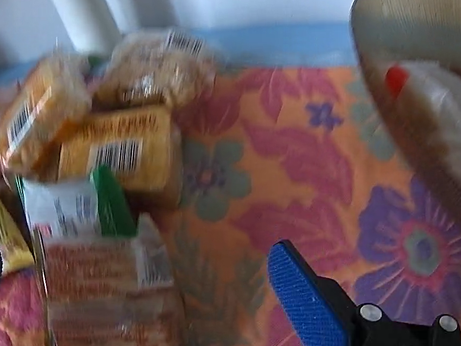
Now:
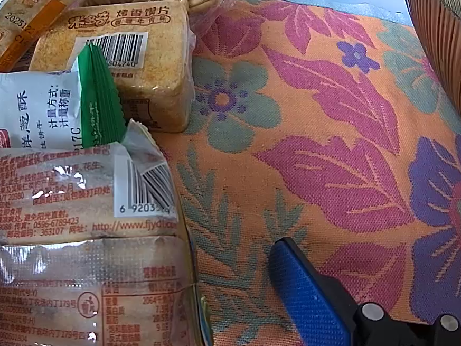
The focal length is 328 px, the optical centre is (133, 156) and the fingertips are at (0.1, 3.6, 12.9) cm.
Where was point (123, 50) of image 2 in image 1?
[125, 157]
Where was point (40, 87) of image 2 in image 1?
[69, 194]
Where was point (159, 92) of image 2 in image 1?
[154, 189]
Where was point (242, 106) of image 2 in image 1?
[221, 181]
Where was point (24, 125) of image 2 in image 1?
[61, 221]
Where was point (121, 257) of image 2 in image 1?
[144, 309]
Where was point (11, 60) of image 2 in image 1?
[43, 162]
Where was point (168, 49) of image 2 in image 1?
[157, 154]
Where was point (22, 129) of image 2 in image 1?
[61, 223]
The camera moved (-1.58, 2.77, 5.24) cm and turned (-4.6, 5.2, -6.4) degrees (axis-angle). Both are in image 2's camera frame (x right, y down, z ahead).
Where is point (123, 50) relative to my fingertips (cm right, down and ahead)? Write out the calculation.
Same point in image 1: (125, 157)
Lens distortion: small
Without the rotation = (125, 157) rotated by (4.6, -5.2, 6.4) degrees = (96, 128)
Parallax in y = 128 − 50 = 78 px
Pixels from centre = 128 − 156 = -28 px
Depth = (focal length × move down − pixels from centre × move ahead) ÷ parallax = (328 × 2.77 − (-28) × 5.24) ÷ 78 = (908.56 − (-146.72)) ÷ 78 = 1055.28 ÷ 78 = 13.5 cm
Right of the camera = (x − centre x) × depth ÷ focal length = (123 − 133) × 13.5 ÷ 328 = -0.4 cm
Down from the camera = (y − centre y) × depth ÷ focal length = (50 − 156) × 13.5 ÷ 328 = -4.4 cm
Offset = (right, down, depth) − fingertips = (-0.4, -4.4, 13.5) − (0.1, 3.6, 12.9) = (-0.5, -8.0, 0.6) cm
Between the fingers? no
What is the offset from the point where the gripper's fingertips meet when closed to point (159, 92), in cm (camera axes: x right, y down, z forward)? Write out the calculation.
Same point in image 1: (154, 189)
Lens distortion: small
Without the rotation = (154, 189) rotated by (4.6, -5.2, 6.4) degrees = (122, 163)
Parallax in y = 163 − 92 = 71 px
Pixels from centre = 163 − 156 = 7 px
Depth = (focal length × move down − pixels from centre × move ahead) ÷ parallax = (328 × 2.77 − 7 × 5.24) ÷ 71 = (908.56 − 36.68) ÷ 71 = 871.88 ÷ 71 = 12.3 cm
Right of the camera = (x − centre x) × depth ÷ focal length = (159 − 133) × 12.3 ÷ 328 = 1.0 cm
Down from the camera = (y − centre y) × depth ÷ focal length = (92 − 156) × 12.3 ÷ 328 = -2.4 cm
Offset = (right, down, depth) − fingertips = (1.0, -2.4, 12.3) − (0.1, 3.6, 12.9) = (0.9, -6.0, -0.6) cm
Between the fingers? no
